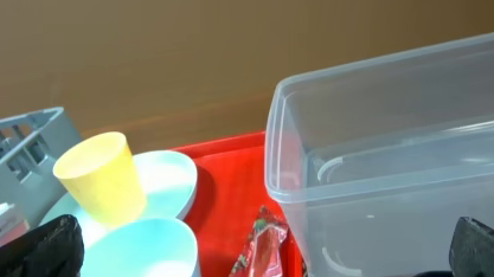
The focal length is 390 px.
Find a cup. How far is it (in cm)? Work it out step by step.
Location: (95, 169)
Endpoints: (71, 194), (136, 170)
Size in pixels = √((136 - 71)² + (194 - 170)²) = 69 px
True size ≈ 6.5 cm
Depth = focal length × true size / size in pixels = 390 × 6.5 / 69 = 36.7 cm
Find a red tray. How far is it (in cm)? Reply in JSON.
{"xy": [231, 194], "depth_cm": 41.5}
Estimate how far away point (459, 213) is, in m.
0.24
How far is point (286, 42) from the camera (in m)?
0.60
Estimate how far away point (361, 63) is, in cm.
37.6
